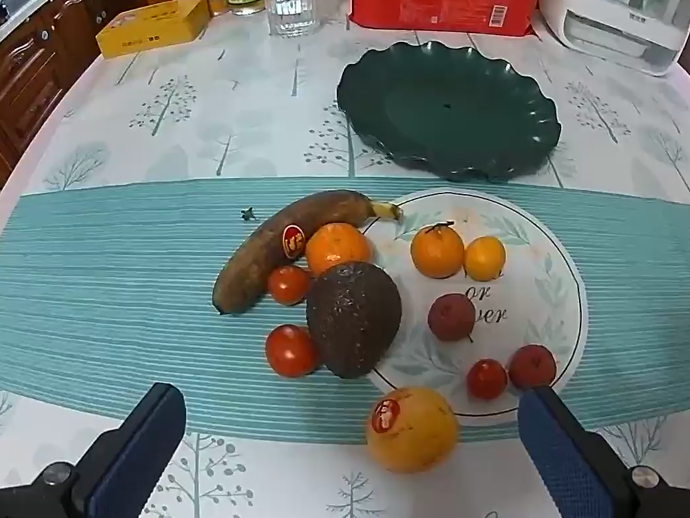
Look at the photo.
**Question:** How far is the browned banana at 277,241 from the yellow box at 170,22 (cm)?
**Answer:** 48.4 cm

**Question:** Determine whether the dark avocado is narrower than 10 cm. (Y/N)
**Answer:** Y

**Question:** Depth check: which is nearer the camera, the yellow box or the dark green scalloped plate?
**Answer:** The dark green scalloped plate

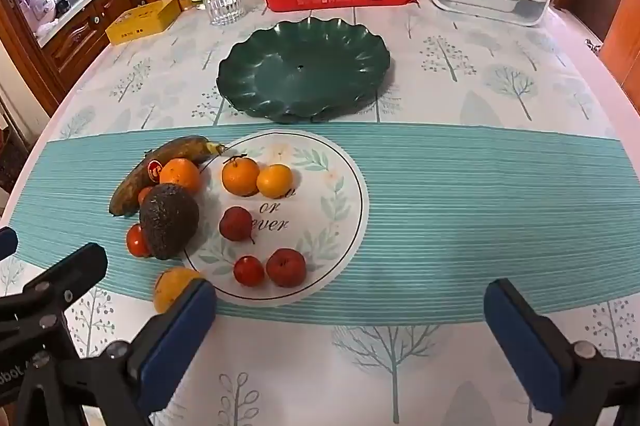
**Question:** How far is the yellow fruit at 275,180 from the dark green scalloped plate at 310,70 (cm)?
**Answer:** 20.2 cm

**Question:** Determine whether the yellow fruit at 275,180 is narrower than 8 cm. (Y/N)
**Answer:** Y

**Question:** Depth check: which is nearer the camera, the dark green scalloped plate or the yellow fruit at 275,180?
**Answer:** The yellow fruit

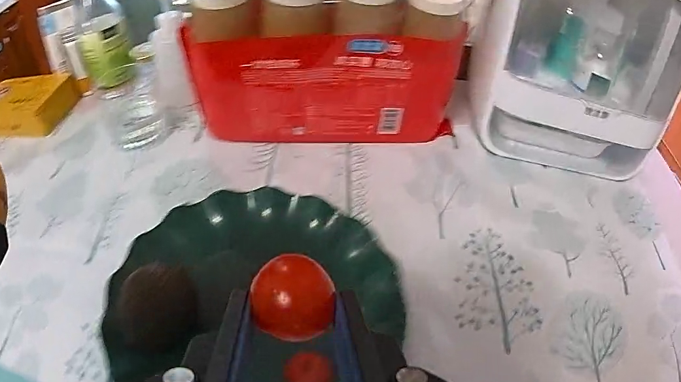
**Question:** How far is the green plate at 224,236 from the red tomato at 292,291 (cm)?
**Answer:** 25.9 cm

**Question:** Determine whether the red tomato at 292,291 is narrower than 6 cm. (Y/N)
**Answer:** Y

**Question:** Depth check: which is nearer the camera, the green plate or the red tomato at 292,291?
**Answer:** The red tomato

